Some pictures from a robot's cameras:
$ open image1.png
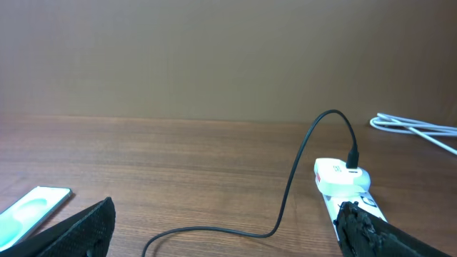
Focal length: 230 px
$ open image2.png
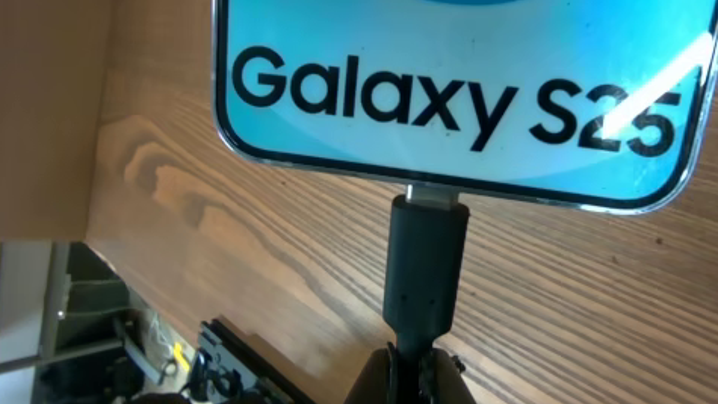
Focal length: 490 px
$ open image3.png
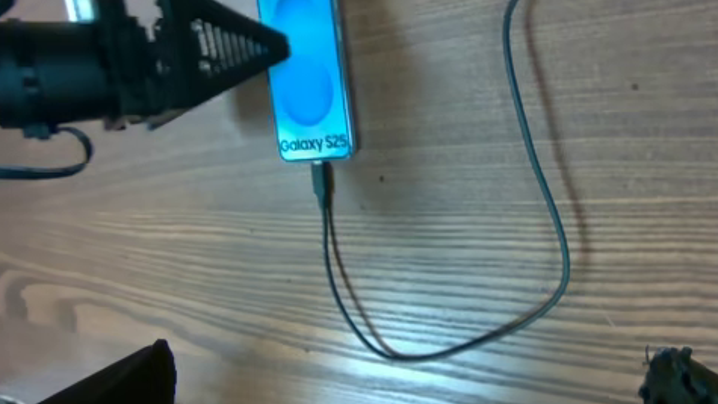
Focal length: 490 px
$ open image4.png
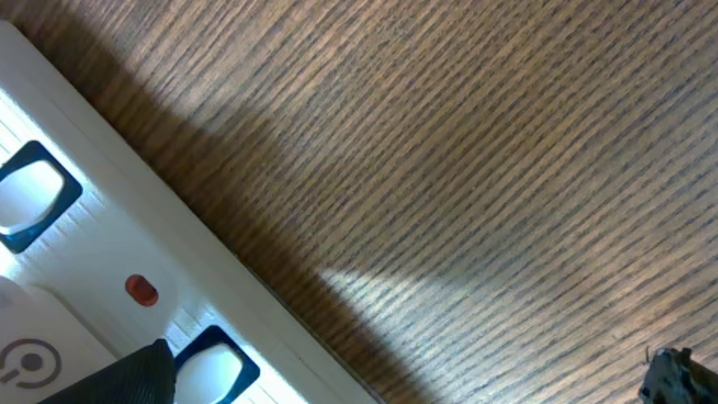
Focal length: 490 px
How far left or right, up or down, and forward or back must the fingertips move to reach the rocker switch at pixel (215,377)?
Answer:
Shift 0.043 meters to the left, 0.011 meters down and 0.009 meters forward.
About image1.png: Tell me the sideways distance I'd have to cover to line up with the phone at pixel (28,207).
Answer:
0.301 meters to the left or so.
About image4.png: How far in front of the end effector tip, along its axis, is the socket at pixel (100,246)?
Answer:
That'd be 0.017 meters.
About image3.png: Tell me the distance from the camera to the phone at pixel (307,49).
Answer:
The camera is 0.342 meters from the phone at pixel (307,49).
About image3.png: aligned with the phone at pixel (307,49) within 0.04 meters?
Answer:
no
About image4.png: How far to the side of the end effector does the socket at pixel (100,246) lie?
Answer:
Just about 0.066 meters to the left.
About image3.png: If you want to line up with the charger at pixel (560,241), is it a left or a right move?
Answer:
I'm going with right.
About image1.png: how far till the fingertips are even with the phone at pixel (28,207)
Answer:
0.193 meters.
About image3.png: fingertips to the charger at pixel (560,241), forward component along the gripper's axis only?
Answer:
0.182 meters from the fingertips.
